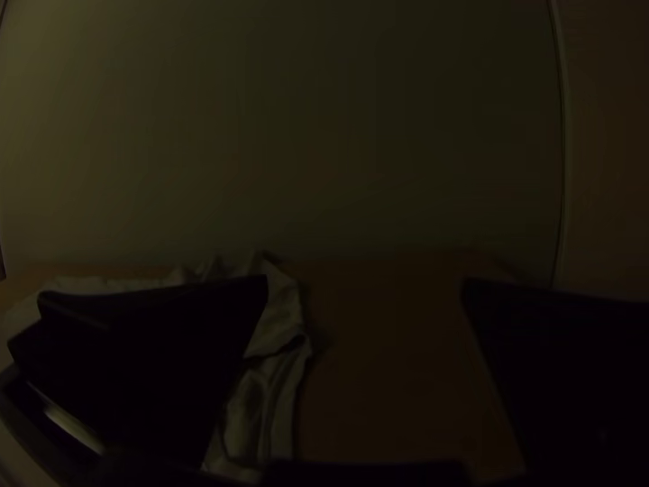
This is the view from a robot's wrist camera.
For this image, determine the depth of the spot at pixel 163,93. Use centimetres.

53.3cm

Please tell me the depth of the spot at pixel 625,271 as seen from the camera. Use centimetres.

45.7cm

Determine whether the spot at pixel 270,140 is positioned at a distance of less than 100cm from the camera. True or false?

True

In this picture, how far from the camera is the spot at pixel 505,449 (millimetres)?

160mm

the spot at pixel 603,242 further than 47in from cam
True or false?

False

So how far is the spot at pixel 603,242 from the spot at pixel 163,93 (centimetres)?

104.0cm

